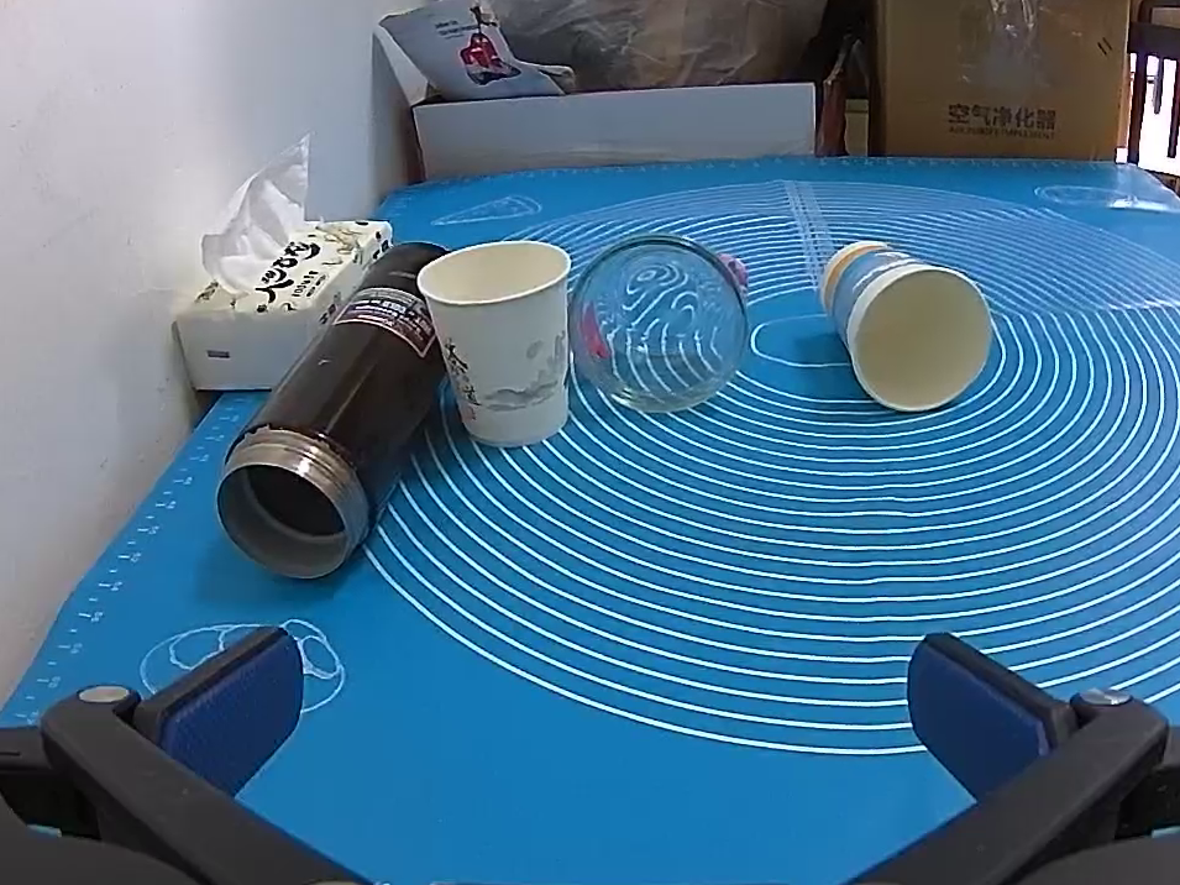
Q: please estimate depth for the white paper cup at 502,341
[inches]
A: around 14.7 in
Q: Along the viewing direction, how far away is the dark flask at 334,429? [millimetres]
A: around 328 mm
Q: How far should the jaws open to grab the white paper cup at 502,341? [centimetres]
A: around 5.4 cm
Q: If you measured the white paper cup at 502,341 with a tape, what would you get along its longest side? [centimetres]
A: around 9.3 cm
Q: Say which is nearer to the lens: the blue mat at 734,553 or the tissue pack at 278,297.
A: the blue mat
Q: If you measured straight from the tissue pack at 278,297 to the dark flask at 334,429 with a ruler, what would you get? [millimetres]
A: around 152 mm
